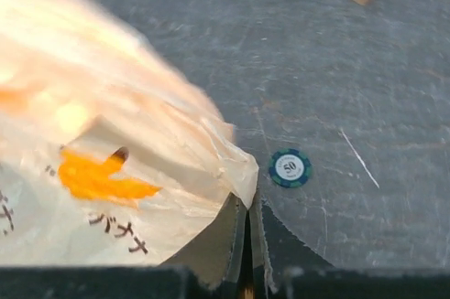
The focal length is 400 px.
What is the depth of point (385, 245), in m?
0.345
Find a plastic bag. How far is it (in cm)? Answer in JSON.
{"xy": [45, 76], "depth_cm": 14.1}
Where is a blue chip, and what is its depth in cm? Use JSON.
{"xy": [290, 165], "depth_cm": 37.5}
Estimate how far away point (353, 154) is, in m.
0.384
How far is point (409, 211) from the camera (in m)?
0.359
